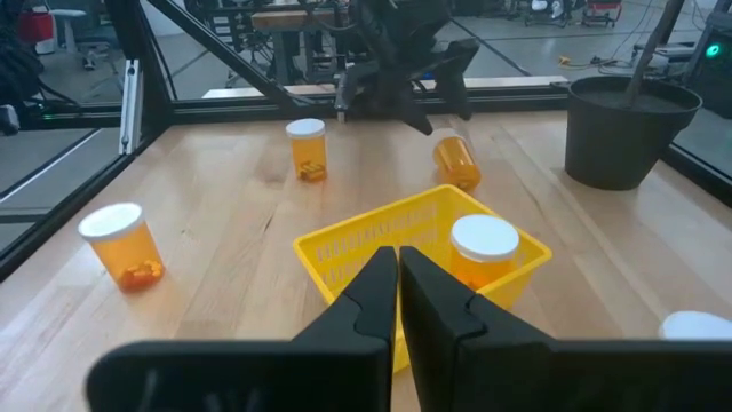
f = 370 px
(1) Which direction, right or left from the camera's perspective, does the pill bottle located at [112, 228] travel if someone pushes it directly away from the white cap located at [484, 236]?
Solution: Left
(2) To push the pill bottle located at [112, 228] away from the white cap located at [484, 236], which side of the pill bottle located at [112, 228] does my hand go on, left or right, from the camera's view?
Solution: Right
